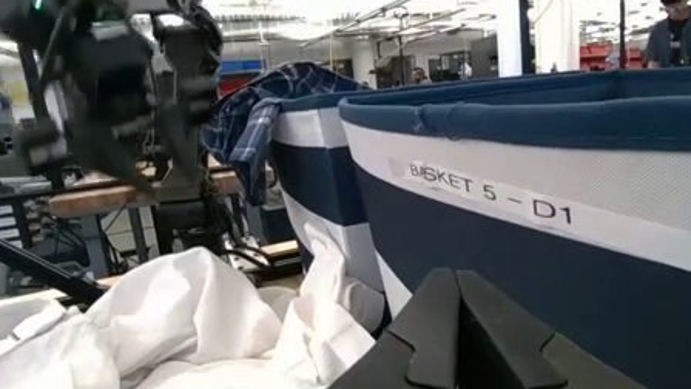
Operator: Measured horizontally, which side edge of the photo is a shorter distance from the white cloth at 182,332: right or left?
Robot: left
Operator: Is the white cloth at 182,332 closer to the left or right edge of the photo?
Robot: left
